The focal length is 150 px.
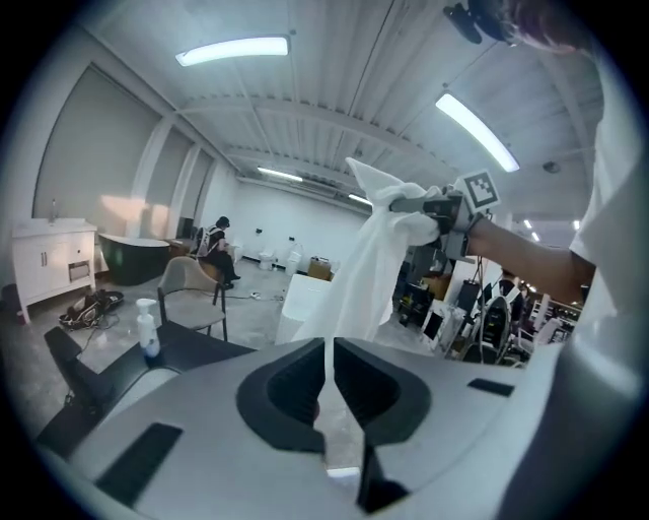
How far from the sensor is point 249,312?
94.96 inches

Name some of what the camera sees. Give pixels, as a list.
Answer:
- chair [193,288]
- towel [370,254]

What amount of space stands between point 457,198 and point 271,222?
5976 millimetres

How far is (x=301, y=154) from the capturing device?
12.077 ft

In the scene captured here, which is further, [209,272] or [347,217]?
[347,217]

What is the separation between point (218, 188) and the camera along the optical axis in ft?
14.149

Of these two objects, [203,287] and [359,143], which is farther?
[359,143]

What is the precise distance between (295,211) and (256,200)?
1.603 meters

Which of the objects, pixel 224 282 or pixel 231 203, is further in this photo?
pixel 231 203

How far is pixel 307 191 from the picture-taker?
17.242 feet

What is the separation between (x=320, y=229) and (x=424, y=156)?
156.65 inches

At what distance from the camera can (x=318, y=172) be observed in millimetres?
4122

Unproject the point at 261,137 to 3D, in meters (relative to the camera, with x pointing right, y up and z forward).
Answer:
(-1.917, 3.334, 3.078)

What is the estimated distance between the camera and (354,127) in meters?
2.098

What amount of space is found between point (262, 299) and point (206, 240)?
5.111ft

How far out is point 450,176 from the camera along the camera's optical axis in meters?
2.443

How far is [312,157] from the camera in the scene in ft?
12.268

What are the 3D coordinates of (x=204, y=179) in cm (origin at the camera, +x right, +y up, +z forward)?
(-430.5, 290.1, 379.8)
